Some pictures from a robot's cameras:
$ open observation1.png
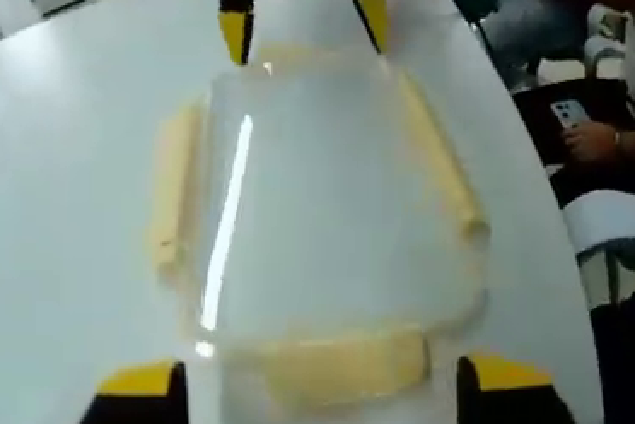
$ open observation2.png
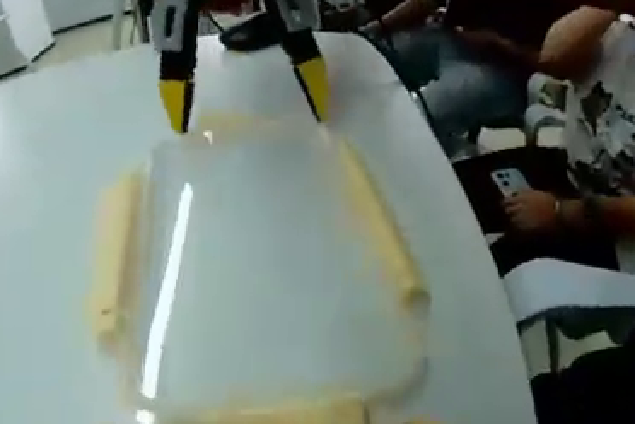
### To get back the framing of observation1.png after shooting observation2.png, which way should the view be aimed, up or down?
Down.

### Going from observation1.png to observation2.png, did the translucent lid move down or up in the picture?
Down.

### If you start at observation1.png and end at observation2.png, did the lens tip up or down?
Up.

